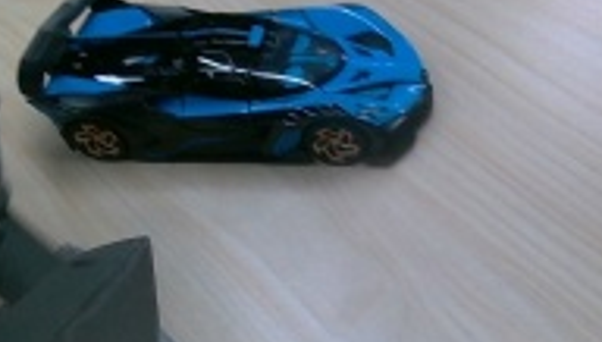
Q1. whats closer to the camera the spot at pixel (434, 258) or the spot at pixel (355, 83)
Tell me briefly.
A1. That would be the spot at pixel (434, 258).

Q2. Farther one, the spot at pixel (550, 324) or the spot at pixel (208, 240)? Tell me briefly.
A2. The spot at pixel (208, 240) is further away.

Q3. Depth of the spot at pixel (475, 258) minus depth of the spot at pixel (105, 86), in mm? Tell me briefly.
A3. Approximately -44mm.

